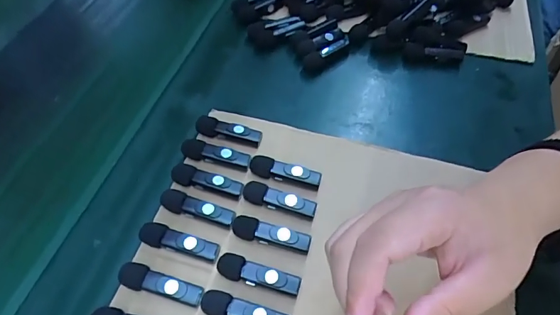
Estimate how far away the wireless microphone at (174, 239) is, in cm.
33.3
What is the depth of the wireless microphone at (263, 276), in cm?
31.6
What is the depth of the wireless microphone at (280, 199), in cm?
35.5
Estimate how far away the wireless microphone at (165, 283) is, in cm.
31.3
